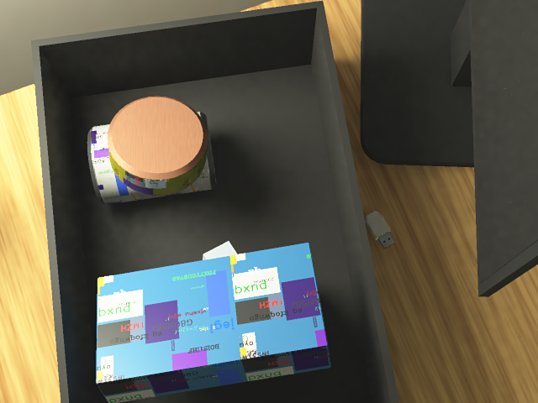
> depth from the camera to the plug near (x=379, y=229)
80.7 cm.
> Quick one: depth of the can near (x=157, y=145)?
71.1 cm.
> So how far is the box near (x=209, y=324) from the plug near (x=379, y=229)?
22.5 cm.
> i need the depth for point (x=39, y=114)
72.1 cm.
